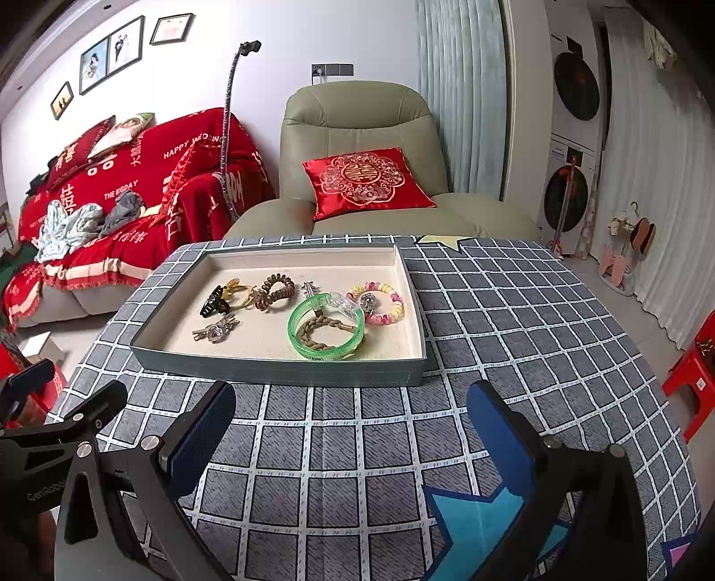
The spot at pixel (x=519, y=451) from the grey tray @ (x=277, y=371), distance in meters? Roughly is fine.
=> 0.19 m
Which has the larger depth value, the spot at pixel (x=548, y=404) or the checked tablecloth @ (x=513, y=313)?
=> the checked tablecloth @ (x=513, y=313)
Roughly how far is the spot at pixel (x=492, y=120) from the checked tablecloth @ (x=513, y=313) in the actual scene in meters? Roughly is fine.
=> 1.02 m
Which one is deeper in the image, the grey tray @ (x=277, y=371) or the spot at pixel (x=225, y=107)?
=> the spot at pixel (x=225, y=107)
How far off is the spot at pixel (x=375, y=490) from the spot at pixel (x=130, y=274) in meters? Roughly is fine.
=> 1.17 m
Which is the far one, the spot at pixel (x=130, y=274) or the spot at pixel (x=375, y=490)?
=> the spot at pixel (x=130, y=274)
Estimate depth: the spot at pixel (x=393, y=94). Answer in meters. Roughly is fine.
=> 1.03 m
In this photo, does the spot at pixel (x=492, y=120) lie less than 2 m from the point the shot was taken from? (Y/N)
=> Y
